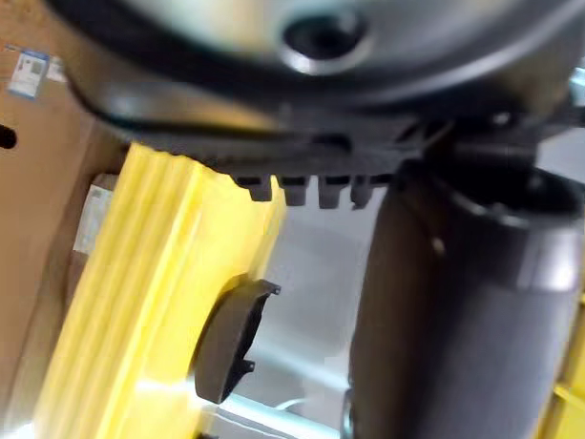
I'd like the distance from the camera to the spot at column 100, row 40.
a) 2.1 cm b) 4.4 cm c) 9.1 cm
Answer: b
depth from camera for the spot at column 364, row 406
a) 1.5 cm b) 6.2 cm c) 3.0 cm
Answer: b
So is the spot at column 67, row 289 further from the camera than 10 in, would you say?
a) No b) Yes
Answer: b
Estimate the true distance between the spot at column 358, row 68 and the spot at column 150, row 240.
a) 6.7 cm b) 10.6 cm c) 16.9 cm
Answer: c
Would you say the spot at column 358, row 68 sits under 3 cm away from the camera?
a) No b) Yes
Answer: a
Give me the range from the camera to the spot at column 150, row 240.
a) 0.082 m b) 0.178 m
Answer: b
